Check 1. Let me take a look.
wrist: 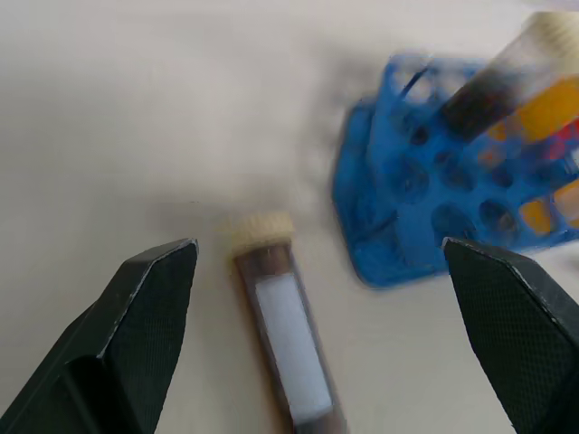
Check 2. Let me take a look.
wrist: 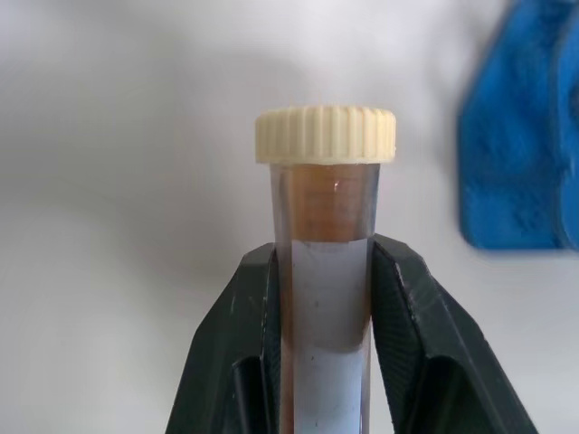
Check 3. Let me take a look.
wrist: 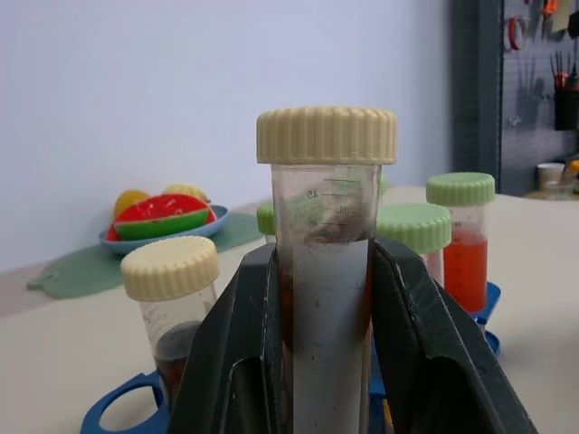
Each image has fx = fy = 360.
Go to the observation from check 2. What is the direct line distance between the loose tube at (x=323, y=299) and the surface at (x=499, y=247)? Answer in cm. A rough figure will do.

11 centimeters

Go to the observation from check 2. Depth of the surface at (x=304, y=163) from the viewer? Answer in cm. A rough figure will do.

8 centimeters

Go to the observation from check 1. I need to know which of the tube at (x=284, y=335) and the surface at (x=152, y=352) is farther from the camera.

The tube at (x=284, y=335)

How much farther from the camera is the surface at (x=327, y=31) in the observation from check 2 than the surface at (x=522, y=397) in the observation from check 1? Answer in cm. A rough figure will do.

6 centimeters

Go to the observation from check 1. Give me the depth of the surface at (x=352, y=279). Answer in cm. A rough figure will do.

20 centimeters

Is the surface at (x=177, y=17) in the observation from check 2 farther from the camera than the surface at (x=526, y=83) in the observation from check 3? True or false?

False

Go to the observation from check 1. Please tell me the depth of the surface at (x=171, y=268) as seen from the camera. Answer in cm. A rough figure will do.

8 centimeters

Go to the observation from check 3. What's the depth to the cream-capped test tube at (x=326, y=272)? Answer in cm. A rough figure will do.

8 centimeters

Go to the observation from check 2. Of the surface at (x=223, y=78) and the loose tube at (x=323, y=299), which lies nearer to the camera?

The loose tube at (x=323, y=299)

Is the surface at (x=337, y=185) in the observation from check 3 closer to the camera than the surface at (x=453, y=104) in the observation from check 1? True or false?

True

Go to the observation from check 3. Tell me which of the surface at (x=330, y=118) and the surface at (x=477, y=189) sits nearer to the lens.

The surface at (x=330, y=118)

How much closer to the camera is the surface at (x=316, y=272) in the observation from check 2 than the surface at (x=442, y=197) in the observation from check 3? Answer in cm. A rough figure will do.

11 centimeters

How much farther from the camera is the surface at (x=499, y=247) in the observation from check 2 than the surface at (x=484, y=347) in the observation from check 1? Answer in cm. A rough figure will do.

7 centimeters

